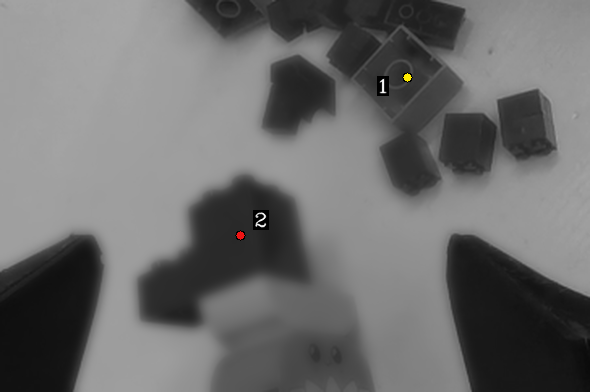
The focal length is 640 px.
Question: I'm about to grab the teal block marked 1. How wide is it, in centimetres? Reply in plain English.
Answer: The span of the teal block marked 1 from edge to edge is 3.7 centimeters.

